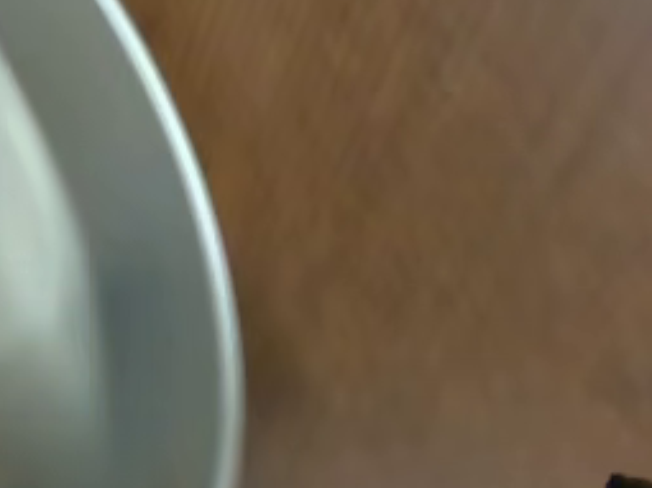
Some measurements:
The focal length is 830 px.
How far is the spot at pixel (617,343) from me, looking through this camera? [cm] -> 15.8
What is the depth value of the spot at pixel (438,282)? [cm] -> 15.5
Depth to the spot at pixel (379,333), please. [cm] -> 16.0
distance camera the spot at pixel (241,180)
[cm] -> 14.9
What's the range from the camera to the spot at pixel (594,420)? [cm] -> 16.4
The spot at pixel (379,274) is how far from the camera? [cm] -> 15.5
